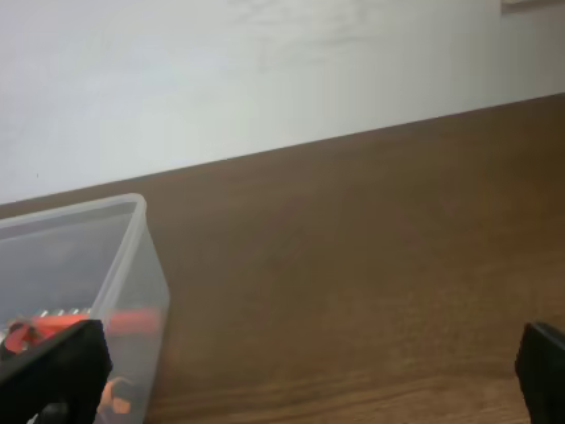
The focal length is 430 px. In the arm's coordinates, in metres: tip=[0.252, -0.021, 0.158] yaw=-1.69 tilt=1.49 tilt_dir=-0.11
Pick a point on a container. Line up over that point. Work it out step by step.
Container: at (64, 260)
Where the gripper would land: below the image
Error right in the image ≈ -0.227 m
Error up in the image ≈ 0.211 m
Image right, in the arm's axes = (cos(yaw), sin(yaw)) = (cos(-1.69), sin(-1.69)) = (-0.119, -0.993)
Image up, in the arm's axes = (-sin(yaw), cos(yaw)) = (0.993, -0.119)
Move = error right * image right + error up * image up = -0.227 * (-0.119, -0.993) + 0.211 * (0.993, -0.119) = (0.237, 0.200) m
Goal = tip + move = (0.252, -0.021) + (0.237, 0.200) = (0.489, 0.179) m
Length of the move = sqrt(0.237^2 + 0.200^2) = 0.310 m
Lined up already (within 0.02 m)? 0.310 >= 0.02, so no
